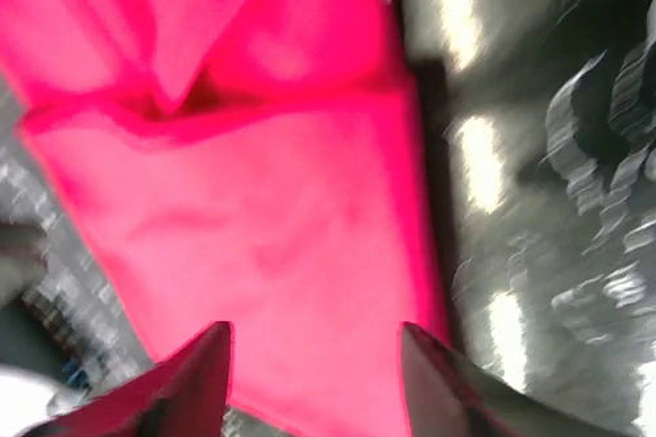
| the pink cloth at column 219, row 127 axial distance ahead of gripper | 3 inches |
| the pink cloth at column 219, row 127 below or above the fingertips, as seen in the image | Above |
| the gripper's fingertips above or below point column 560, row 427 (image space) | Above |
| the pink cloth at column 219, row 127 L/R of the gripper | Left |
